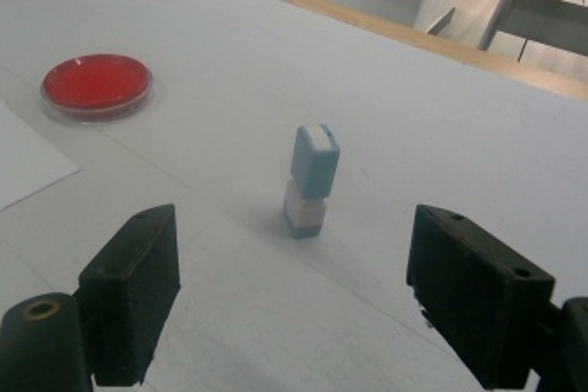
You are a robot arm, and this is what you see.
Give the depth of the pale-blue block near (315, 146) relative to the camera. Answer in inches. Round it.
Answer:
~7 in
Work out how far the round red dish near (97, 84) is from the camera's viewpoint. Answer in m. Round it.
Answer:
~0.28 m
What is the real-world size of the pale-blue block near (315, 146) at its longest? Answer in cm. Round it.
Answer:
~3 cm
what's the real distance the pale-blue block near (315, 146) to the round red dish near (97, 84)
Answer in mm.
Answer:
~196 mm
